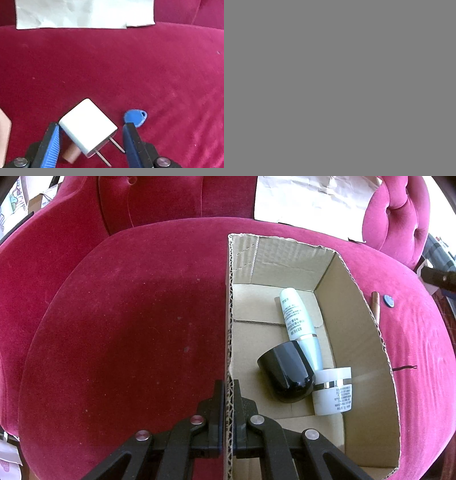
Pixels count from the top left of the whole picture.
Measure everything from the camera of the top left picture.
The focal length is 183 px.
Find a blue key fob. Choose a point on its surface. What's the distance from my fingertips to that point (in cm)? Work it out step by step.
Where the fingertips would meet: pixel (94, 130), depth ≈ 12.9 cm
Blue key fob: pixel (135, 117), depth ≈ 24.5 cm
Ahead = object depth − fingertip depth = 24.5 − 12.9 = 11.6 cm
Right of the fingertips ≈ 5.8 cm
Down from the fingertips ≈ 1.6 cm
Total distance = √(ahead² + right² + down²) = √(11.6² + 5.8² + 1.6²) = 13.1 cm
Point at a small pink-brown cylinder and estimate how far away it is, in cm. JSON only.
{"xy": [70, 154], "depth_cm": 21.1}
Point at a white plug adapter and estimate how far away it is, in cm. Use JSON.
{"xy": [88, 130], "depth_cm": 11.5}
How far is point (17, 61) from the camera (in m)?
0.323
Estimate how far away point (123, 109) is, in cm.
25.9
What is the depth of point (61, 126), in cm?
12.0
